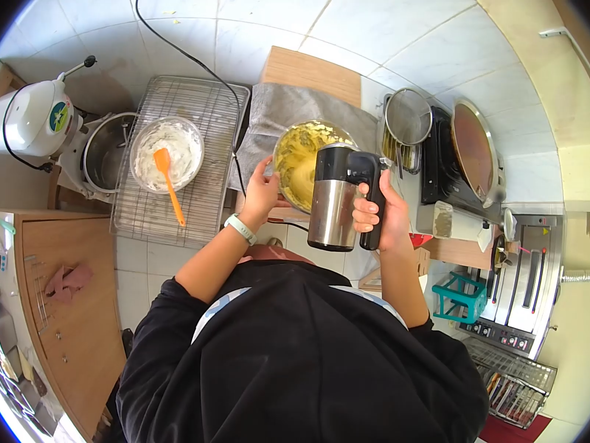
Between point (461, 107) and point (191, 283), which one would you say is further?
point (461, 107)

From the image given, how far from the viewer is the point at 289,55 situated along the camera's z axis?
0.546m

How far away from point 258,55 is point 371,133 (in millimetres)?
435

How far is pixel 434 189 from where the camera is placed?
622 mm

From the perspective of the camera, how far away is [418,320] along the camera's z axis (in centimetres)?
32.1

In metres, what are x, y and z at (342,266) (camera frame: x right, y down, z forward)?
(0.309, 0.291, 1.439)

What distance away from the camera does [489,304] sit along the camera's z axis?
1492 mm

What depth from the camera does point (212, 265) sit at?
0.332 metres

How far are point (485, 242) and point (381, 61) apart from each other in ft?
3.489

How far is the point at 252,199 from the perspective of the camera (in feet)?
1.293

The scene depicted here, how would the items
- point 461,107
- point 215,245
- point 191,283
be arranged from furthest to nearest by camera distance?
1. point 461,107
2. point 215,245
3. point 191,283

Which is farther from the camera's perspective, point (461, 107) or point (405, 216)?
point (461, 107)

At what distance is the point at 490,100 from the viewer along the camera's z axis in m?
0.558

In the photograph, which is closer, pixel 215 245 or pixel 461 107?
pixel 215 245

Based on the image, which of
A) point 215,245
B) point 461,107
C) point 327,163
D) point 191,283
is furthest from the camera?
point 461,107

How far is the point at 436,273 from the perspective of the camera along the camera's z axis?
70.12 inches

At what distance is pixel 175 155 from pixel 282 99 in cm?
36.6

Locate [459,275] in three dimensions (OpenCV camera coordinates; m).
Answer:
(1.649, 0.530, 1.797)

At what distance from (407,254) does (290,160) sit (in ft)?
1.124

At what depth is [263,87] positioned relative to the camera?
50.3 centimetres

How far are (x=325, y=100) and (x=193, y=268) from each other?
54.0 centimetres

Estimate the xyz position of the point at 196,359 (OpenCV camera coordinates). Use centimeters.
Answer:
(-8.3, 11.4, 15.1)

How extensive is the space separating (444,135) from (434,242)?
93.9 centimetres
